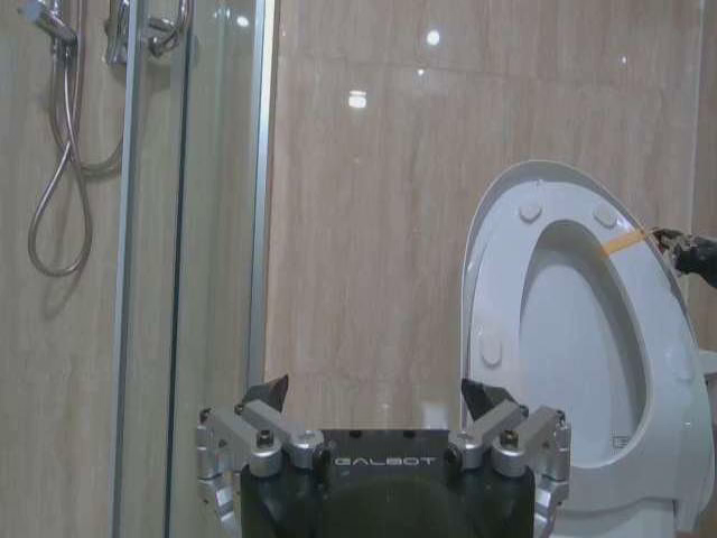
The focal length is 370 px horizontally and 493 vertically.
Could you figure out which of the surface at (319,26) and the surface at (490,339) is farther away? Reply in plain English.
The surface at (319,26) is further.
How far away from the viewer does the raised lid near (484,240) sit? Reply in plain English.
Estimated at 62.5 cm.
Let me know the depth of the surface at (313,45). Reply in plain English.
It's 89.1 cm away.
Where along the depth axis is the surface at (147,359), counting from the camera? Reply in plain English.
The depth is 44.2 cm.
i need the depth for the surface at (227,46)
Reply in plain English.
71.7 cm or so.
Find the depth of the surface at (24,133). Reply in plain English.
That's 90.1 cm.
